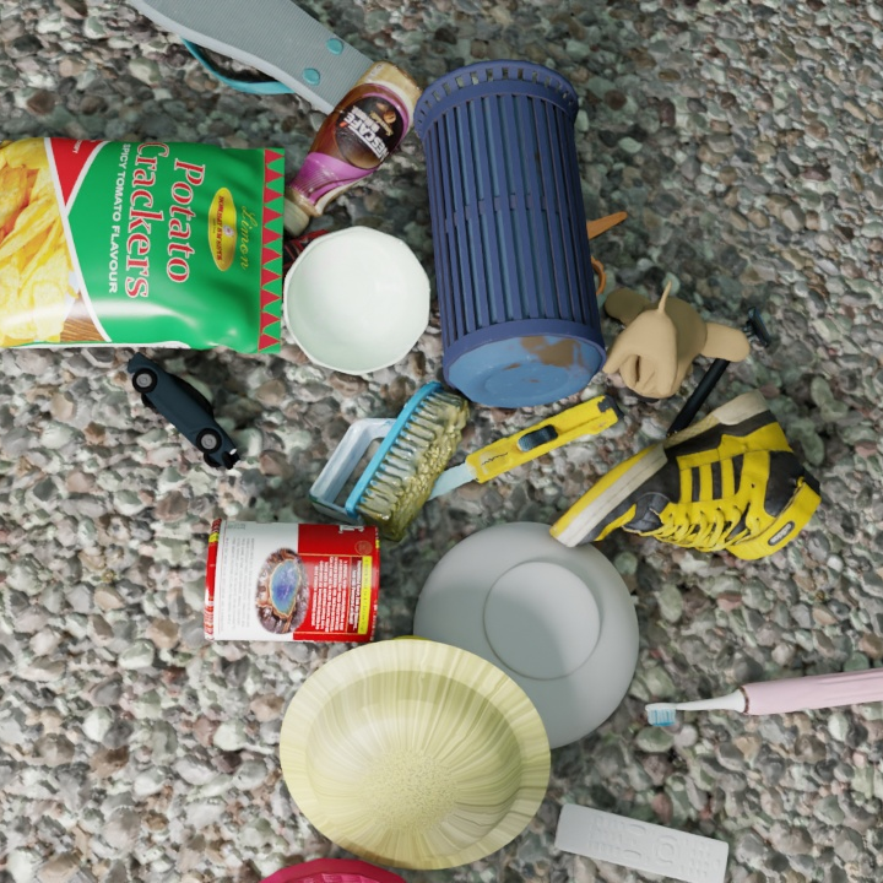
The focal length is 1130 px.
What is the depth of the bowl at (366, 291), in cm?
90.3
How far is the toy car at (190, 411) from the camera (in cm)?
86.0
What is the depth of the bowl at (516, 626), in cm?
84.7
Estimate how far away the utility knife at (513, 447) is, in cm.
92.6
